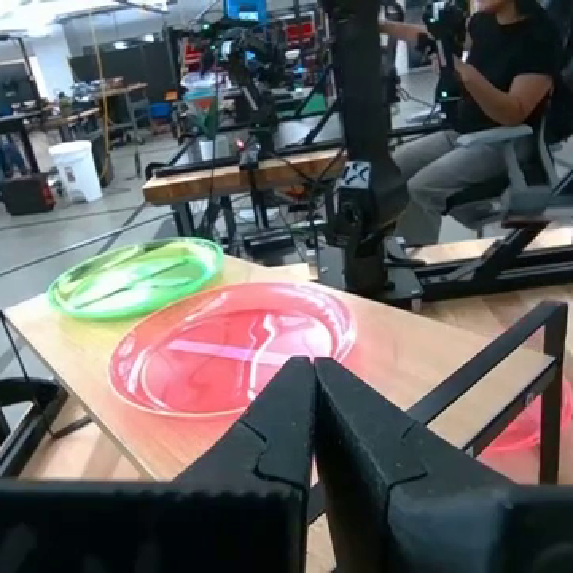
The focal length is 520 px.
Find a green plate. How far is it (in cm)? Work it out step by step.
Position in the image: (129, 280)
Endpoints: (49, 301), (222, 258)
Span in the image = sqrt((222 - 49)^2 + (301 - 258)^2) = 178 px
Real span: about 15.3 cm
Depth = focal length * real span / span in the image = 520 * 15.3 / 178 = 44.7 cm
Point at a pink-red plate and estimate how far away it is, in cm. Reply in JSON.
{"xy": [196, 360], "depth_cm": 32.7}
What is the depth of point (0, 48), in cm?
452.4
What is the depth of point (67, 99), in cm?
475.9
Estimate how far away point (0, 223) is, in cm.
458.8
